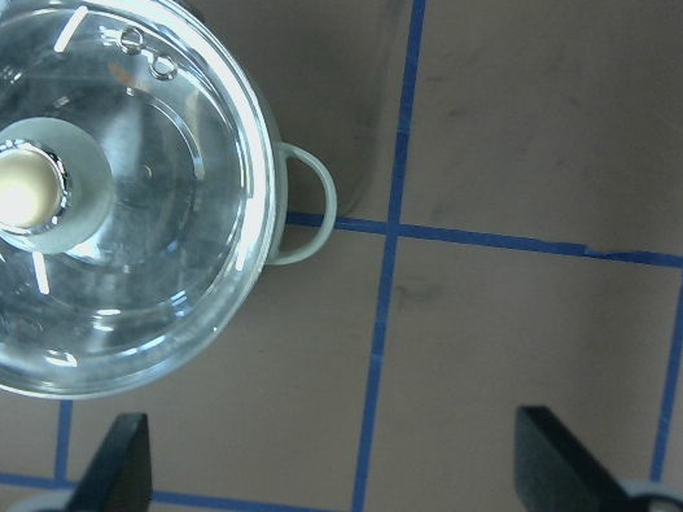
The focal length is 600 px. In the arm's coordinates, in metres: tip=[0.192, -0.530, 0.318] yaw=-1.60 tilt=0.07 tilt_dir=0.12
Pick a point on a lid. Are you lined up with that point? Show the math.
Lid: at (70, 167)
Where the gripper would land: (304, 265)
Offset right in the picture ≈ -0.114 m
Offset up in the picture ≈ 0.074 m
Picture right, in the arm's axes = (cos(yaw), sin(yaw)) = (cos(-1.60), sin(-1.60)) = (-0.029, -1.000)
Picture up, in the arm's axes = (-sin(yaw), cos(yaw)) = (1.000, -0.029)
Move = offset right × picture right + offset up × picture up = -0.114 × (-0.029, -1.000) + 0.074 × (1.000, -0.029) = (0.077, 0.112) m
Goal = tip + move = (0.192, -0.530) + (0.077, 0.112) = (0.269, -0.418) m
Length of the move = √(0.077² + 0.112²) = 0.136 m
Lined up (within 0.02 m)? 0.136 ≥ 0.02, so no
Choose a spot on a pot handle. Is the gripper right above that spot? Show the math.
Pot handle: at (298, 154)
Where the gripper would land: (304, 265)
Offset right in the picture ≈ -0.004 m
Offset up in the picture ≈ 0.083 m
Picture right, in the arm's axes = (cos(yaw), sin(yaw)) = (cos(-1.60), sin(-1.60)) = (-0.029, -1.000)
Picture up, in the arm's axes = (-sin(yaw), cos(yaw)) = (1.000, -0.029)
Move = offset right × picture right + offset up × picture up = -0.004 × (-0.029, -1.000) + 0.083 × (1.000, -0.029) = (0.083, 0.002) m
Goal = tip + move = (0.192, -0.530) + (0.083, 0.002) = (0.275, -0.528) m
Length of the move = √(0.083² + 0.002²) = 0.083 m
Lined up (within 0.02 m)? 0.083 ≥ 0.02, so no
